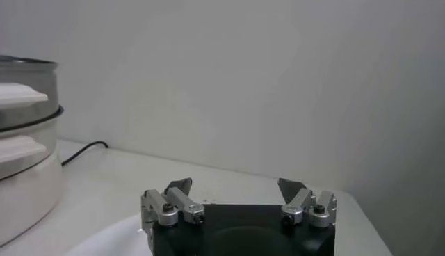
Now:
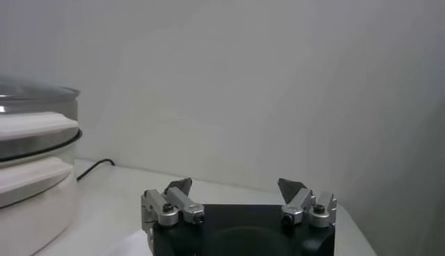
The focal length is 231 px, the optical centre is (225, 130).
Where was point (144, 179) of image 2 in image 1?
[138, 162]
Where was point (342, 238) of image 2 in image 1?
[349, 228]
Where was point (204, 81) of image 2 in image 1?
[201, 57]
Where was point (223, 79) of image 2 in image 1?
[222, 55]
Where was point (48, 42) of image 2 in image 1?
[32, 14]
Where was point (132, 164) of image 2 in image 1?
[126, 147]
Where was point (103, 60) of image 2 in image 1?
[93, 35]
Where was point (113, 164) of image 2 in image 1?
[107, 147]
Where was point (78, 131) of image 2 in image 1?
[59, 108]
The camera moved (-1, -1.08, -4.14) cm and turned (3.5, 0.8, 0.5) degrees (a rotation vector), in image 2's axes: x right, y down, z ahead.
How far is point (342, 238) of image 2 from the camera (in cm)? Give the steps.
In image 1: (349, 228)
Lens distortion: small
Without the rotation = (349, 228) rotated by (-3.5, -0.8, -0.5) degrees = (349, 243)
Shift in x = 349 - 342 = 7 px, too small to triangulate
Depth by eye ≈ 40.9 cm
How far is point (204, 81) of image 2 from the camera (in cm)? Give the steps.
In image 1: (201, 57)
Lens distortion: small
Without the rotation = (201, 57) rotated by (-3.5, -0.8, -0.5) degrees = (198, 72)
Shift in y = 72 - 81 = -9 px, too small to triangulate
Depth by eye ≈ 58.0 cm
